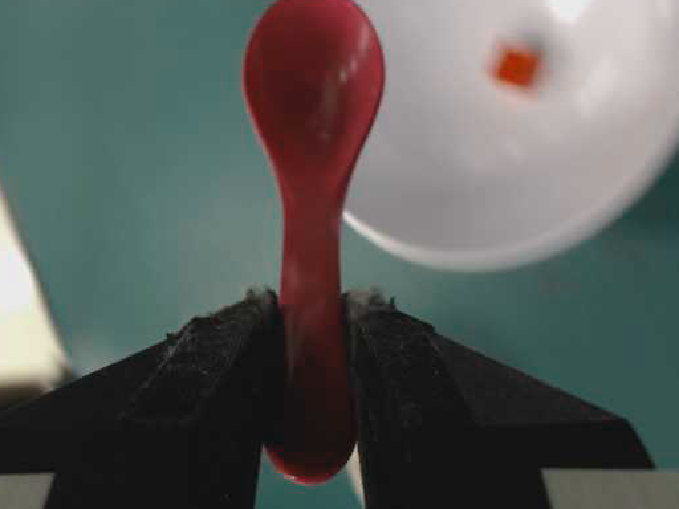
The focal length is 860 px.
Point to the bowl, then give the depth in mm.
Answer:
(564, 170), 292 mm

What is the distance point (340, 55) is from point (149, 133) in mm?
312

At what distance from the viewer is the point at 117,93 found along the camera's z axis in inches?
18.79

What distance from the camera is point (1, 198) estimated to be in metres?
0.554

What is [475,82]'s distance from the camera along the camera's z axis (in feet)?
1.059

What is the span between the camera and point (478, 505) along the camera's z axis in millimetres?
76

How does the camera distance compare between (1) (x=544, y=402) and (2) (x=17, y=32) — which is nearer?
(1) (x=544, y=402)

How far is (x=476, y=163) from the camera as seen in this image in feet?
1.031

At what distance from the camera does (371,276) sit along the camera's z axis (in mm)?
384

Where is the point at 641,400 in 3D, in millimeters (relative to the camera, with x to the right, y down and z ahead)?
(110, 54, 316)

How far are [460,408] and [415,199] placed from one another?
0.211 metres

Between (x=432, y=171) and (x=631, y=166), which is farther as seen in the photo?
(x=432, y=171)

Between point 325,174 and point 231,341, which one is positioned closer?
point 231,341

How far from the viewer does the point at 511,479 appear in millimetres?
77

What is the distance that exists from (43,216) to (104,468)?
0.481 m

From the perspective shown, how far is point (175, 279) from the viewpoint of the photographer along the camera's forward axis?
1.514ft

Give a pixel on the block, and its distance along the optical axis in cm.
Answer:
(517, 65), 30.8 cm

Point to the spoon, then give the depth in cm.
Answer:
(310, 114), 16.8 cm

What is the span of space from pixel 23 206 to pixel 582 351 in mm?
367

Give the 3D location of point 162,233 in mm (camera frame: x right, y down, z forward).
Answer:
(-96, -11, 465)
